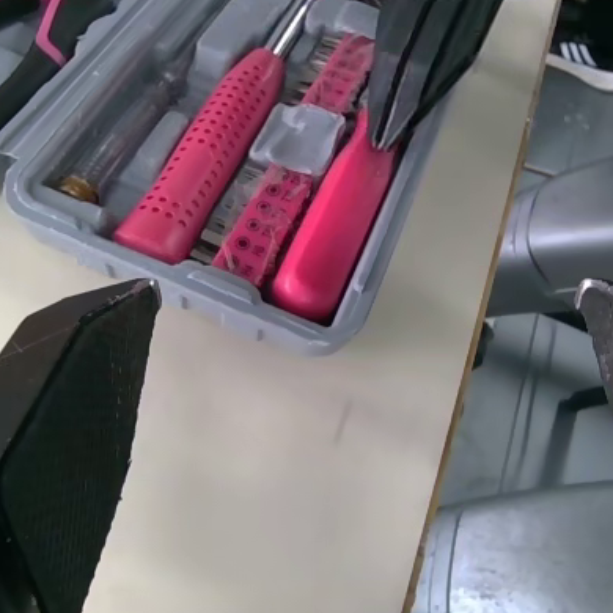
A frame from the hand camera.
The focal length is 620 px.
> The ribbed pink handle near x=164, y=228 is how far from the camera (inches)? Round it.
Approx. 8 in
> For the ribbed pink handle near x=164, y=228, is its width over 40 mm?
Nope
